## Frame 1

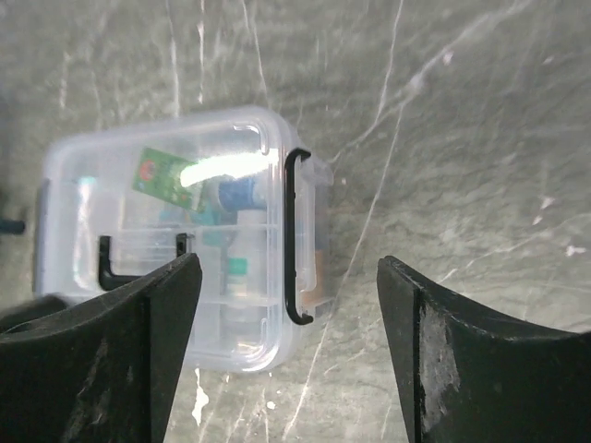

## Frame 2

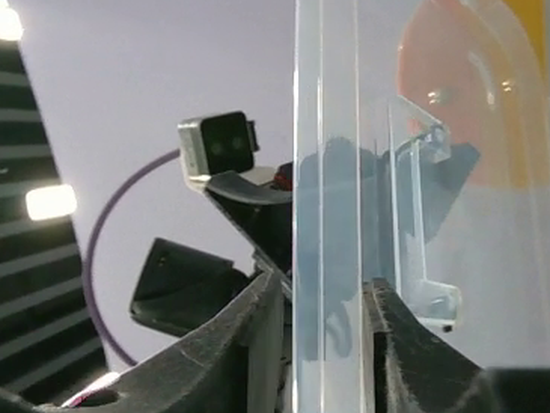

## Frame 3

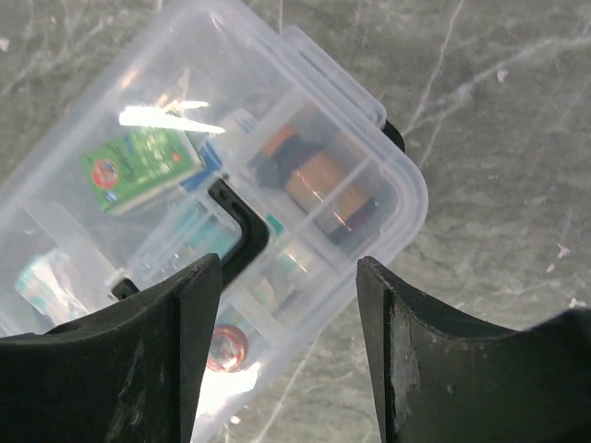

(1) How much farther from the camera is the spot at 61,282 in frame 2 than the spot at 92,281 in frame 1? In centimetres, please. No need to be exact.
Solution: 260
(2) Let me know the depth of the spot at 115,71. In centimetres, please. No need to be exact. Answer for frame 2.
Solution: 95
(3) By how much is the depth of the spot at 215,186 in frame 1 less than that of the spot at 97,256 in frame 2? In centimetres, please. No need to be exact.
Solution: 81
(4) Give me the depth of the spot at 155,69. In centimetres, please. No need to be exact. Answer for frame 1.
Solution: 43
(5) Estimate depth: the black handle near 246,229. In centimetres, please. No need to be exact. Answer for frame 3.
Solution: 17
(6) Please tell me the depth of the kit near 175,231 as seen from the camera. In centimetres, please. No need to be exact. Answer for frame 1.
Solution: 24
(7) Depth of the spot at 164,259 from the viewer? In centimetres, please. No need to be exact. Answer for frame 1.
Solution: 24
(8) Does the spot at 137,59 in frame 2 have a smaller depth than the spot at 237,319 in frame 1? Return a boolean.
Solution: False
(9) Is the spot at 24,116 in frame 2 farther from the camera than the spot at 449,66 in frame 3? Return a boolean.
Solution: True
